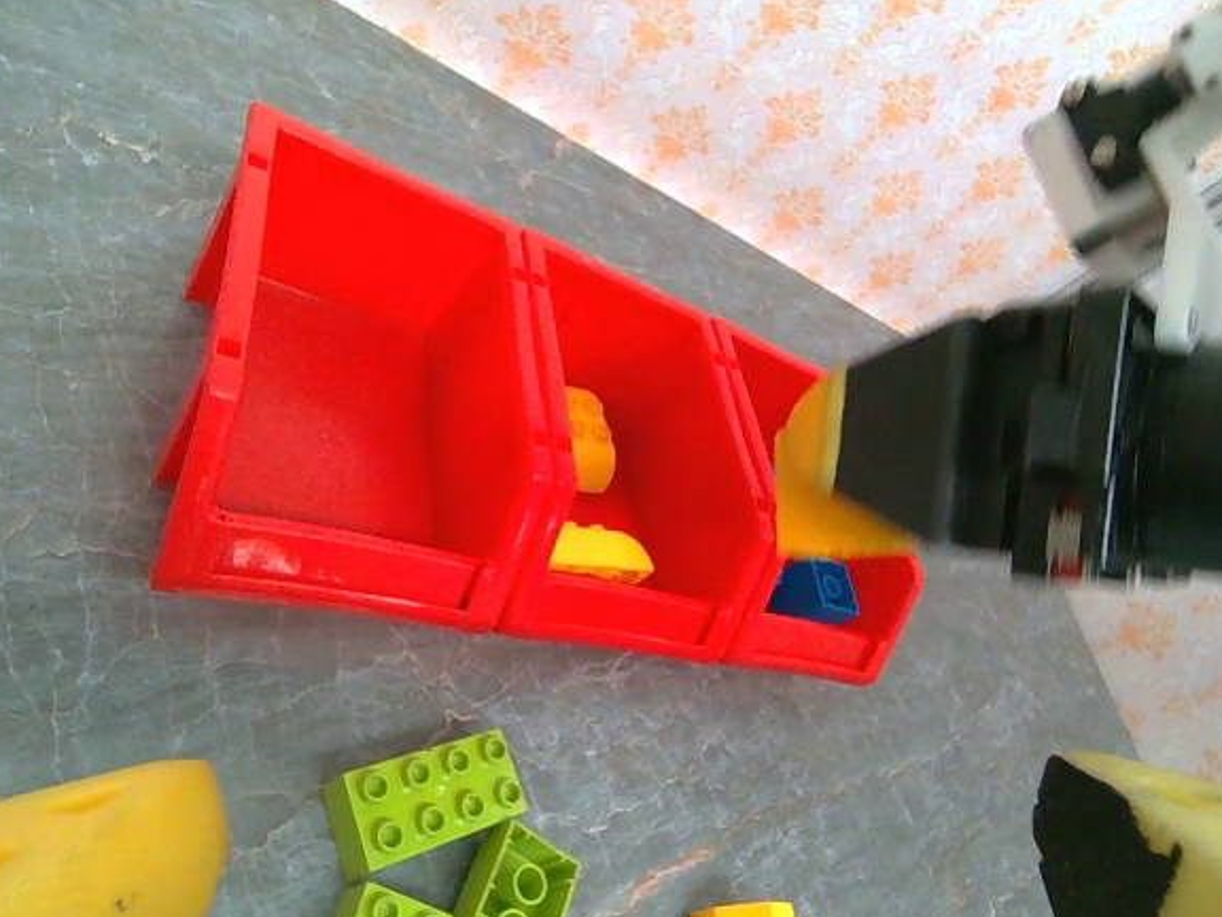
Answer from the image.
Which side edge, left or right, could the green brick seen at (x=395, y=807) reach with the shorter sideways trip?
left
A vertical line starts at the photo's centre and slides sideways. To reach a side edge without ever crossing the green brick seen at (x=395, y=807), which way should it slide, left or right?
right
